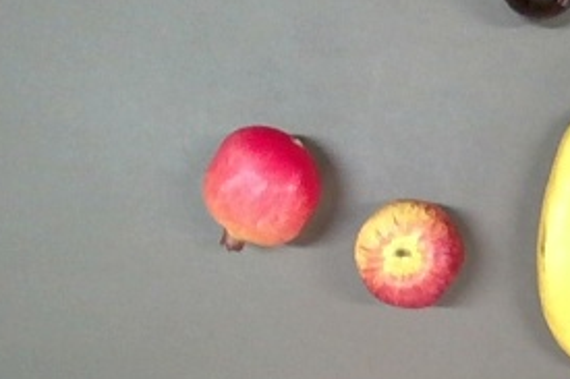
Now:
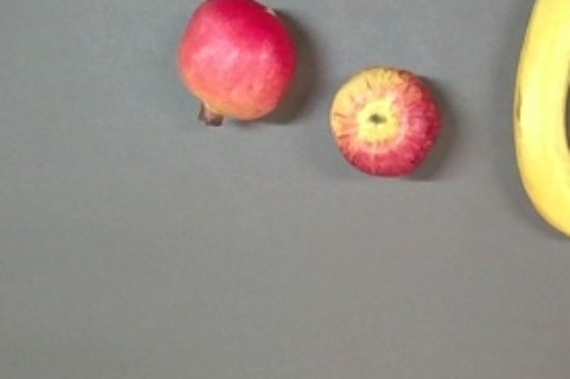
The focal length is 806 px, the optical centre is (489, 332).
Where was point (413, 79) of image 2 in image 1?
[439, 214]
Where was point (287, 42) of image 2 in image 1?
[313, 173]
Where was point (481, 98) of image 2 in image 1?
[504, 229]
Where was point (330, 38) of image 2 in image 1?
[355, 165]
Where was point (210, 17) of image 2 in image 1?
[238, 150]
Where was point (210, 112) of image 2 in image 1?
[233, 239]
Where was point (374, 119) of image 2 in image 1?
[399, 253]
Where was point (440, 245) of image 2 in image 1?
[458, 371]
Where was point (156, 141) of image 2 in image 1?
[174, 260]
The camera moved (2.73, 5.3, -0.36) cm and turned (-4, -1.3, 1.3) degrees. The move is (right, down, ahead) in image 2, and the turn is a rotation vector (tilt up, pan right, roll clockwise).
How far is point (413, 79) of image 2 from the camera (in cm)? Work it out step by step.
Match in image 1: (439, 214)
Lens distortion: small
Without the rotation = (439, 214) rotated by (4, 1.3, -1.3) degrees = (453, 157)
Disparity in y = 157 - 79 = 78 px
Pixels from centre = 157 - 332 = -175 px
Depth = (focal length * move down - pixels from centre * move ahead) / disparity = (806 * 5.3 - (-175) * (-0.36)) / 78 = (4271.8 - 63) / 78 = 4208.8 / 78 = 54.0 cm
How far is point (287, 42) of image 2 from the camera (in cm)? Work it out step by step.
Match in image 1: (313, 173)
Lens distortion: small
Without the rotation = (313, 173) rotated by (4, 1.3, -1.3) degrees = (325, 118)
Disparity in y = 118 - 42 = 76 px
Pixels from centre = 118 - 332 = -214 px
Depth = (focal length * move down - pixels from centre * move ahead) / disparity = (806 * 5.3 - (-214) * (-0.36)) / 76 = (4271.8 - 77.04) / 76 = 4194.76 / 76 = 55.2 cm
